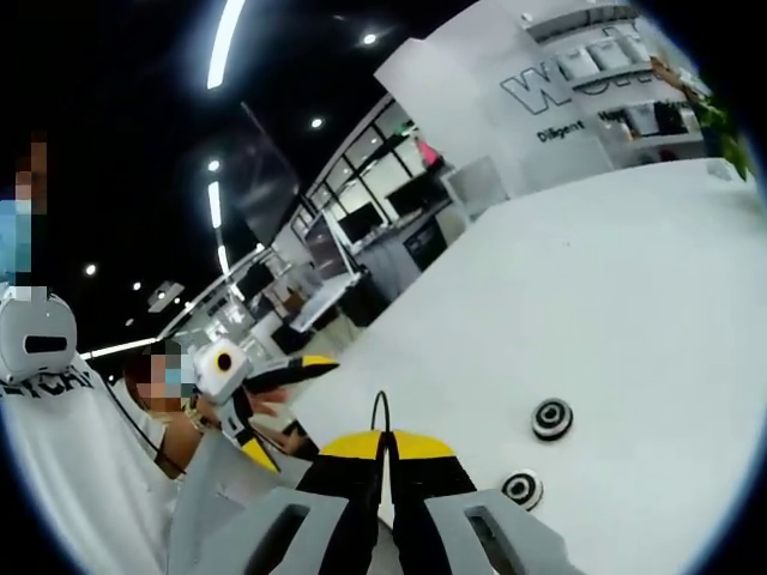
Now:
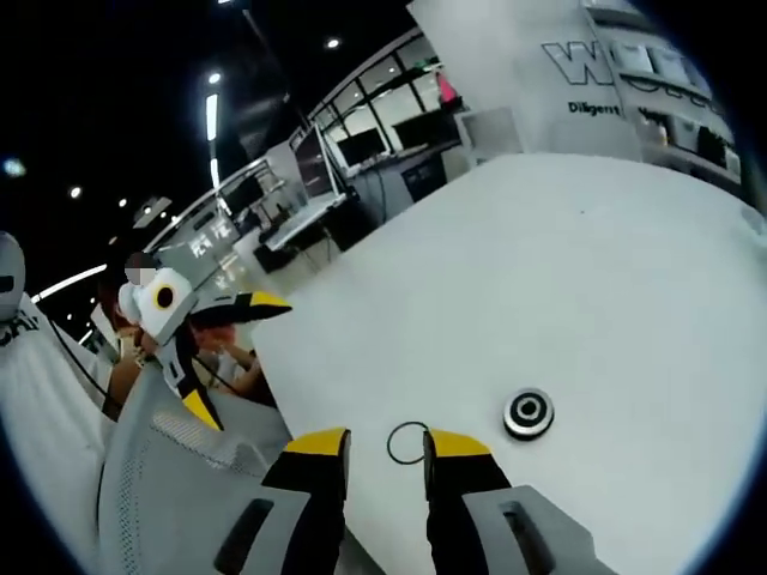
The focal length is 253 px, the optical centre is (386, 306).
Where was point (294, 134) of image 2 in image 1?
[294, 217]
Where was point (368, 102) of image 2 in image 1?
[358, 176]
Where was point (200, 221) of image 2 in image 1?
[214, 306]
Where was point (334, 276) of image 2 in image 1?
[367, 343]
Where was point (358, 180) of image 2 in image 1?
[365, 256]
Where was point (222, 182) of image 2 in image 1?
[231, 268]
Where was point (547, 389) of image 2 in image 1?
[564, 397]
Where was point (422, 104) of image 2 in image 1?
[408, 170]
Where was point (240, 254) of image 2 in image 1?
[258, 338]
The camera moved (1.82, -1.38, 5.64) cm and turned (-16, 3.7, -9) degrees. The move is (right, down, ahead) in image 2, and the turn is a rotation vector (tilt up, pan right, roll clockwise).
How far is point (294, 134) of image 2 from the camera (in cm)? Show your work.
Match in image 1: (294, 217)
Lens distortion: too large to triangulate
Estimated depth ≈ 425.3 cm
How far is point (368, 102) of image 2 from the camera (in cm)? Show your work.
Match in image 1: (358, 176)
Lens distortion: too large to triangulate
Estimated depth ≈ 314.0 cm
